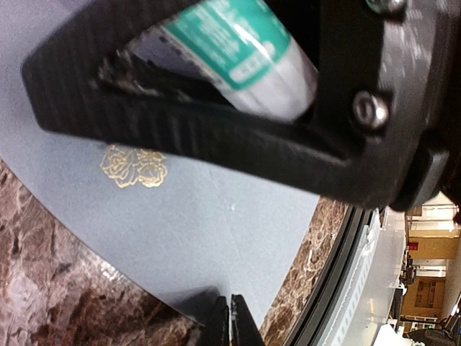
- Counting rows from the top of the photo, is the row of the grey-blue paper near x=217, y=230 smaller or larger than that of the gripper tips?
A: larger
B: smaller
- B
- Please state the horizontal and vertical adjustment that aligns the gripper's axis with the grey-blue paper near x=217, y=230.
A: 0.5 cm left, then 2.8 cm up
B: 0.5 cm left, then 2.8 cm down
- A
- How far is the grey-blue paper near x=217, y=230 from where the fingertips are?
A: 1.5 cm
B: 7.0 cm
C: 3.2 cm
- C
